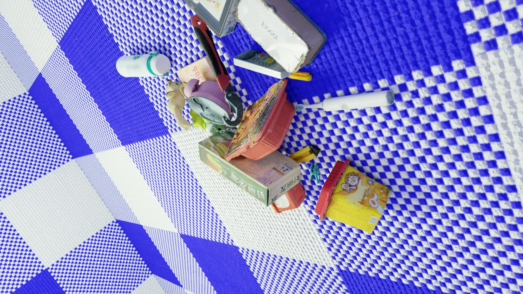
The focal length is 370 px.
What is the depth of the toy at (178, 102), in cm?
104.9
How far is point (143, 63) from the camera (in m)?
1.070
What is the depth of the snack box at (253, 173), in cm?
89.5
